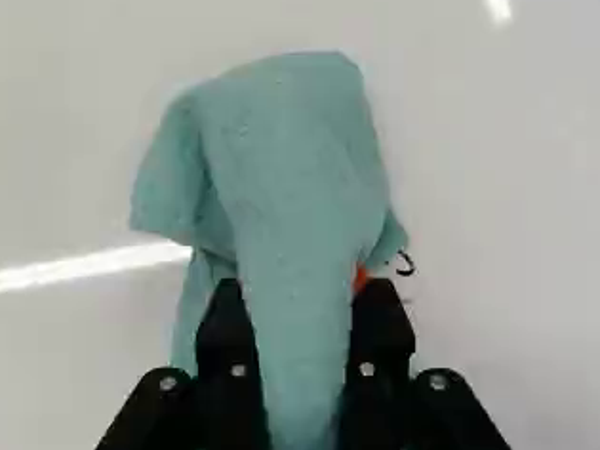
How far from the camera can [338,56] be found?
0.203 meters

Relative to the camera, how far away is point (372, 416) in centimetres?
11.9

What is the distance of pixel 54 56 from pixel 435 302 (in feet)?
0.734

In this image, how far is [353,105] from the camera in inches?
7.67

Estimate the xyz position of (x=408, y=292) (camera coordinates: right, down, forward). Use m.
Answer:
(0.048, 0.030, 0.206)

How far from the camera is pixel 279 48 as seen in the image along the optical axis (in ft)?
0.742

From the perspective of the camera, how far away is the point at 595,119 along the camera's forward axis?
215mm

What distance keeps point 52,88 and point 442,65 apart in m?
0.197

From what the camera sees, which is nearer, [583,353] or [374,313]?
[374,313]

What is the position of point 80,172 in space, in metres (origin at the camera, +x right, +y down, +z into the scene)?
(-0.105, -0.025, 0.218)

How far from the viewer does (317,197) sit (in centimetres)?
16.5

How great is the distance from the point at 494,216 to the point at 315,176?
95mm

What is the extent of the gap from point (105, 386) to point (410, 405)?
13.7cm

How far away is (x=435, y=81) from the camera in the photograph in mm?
221

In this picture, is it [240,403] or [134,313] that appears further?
[134,313]

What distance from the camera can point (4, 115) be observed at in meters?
0.225

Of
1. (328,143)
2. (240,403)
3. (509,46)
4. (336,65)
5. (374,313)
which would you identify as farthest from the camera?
(509,46)

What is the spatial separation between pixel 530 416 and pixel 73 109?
0.251 meters

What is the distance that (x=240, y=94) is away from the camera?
179mm

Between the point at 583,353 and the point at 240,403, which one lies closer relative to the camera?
the point at 240,403

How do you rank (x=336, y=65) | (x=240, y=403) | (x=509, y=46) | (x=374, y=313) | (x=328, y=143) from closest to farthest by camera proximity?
1. (x=240, y=403)
2. (x=374, y=313)
3. (x=328, y=143)
4. (x=336, y=65)
5. (x=509, y=46)

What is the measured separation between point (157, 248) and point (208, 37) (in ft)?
0.362

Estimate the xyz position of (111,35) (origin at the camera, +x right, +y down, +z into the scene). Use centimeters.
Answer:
(-9.8, -9.9, 22.9)
